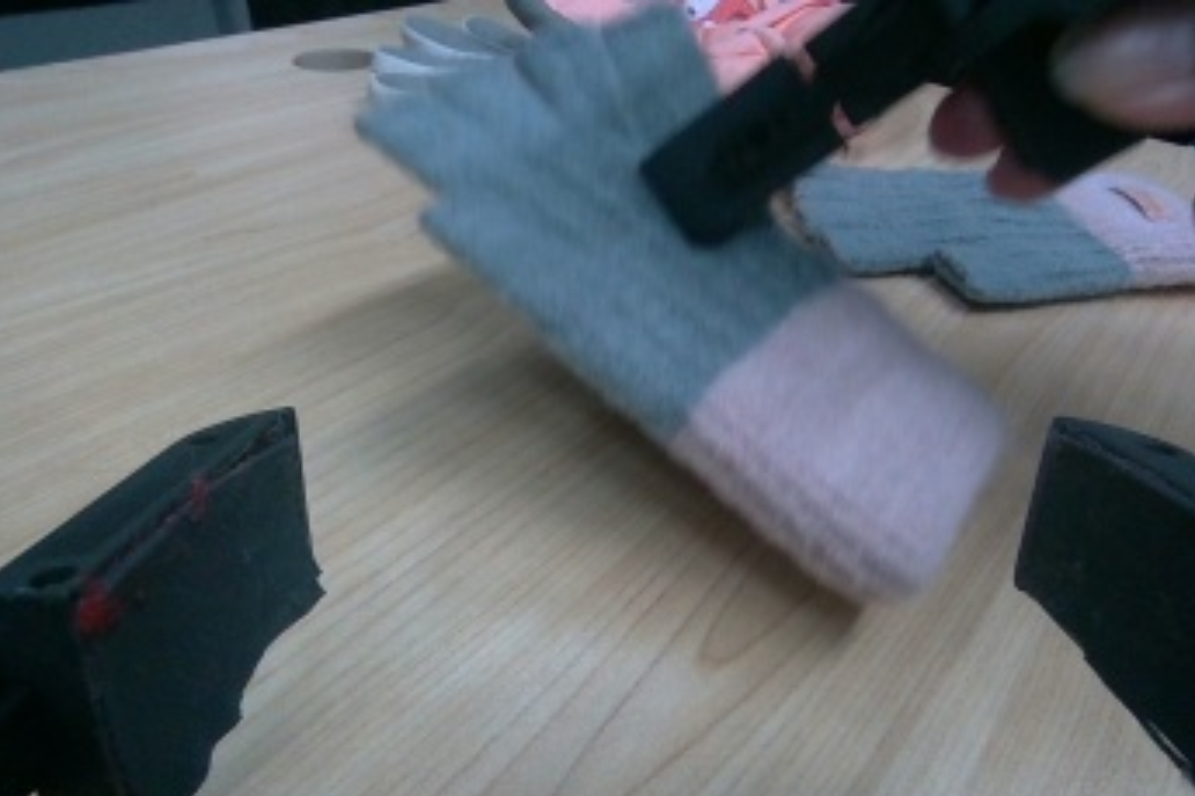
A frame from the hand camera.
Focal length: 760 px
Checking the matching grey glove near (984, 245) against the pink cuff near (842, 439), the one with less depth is the pink cuff.
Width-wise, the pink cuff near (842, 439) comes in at 5.5 cm.
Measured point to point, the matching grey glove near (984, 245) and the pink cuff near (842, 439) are 16.1 cm apart.
